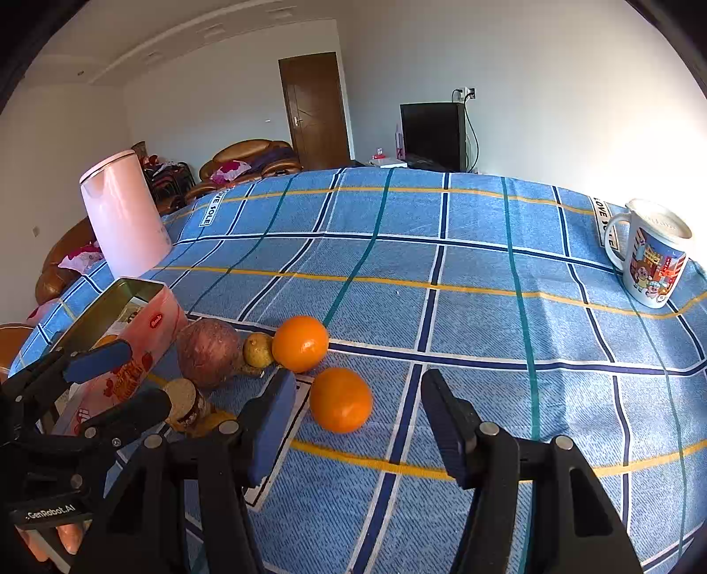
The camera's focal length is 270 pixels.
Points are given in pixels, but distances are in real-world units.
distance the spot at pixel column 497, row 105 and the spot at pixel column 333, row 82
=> About 341.0 centimetres, straight-line.
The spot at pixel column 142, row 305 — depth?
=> About 26.5 centimetres.
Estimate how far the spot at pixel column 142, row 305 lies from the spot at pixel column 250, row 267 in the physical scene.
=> It comes to 15.8 centimetres.
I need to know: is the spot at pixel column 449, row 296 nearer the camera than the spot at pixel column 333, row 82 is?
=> Yes.
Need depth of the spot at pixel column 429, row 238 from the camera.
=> The depth is 28.9 centimetres.
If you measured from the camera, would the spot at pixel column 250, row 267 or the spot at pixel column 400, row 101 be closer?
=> The spot at pixel column 250, row 267, by the look of it.
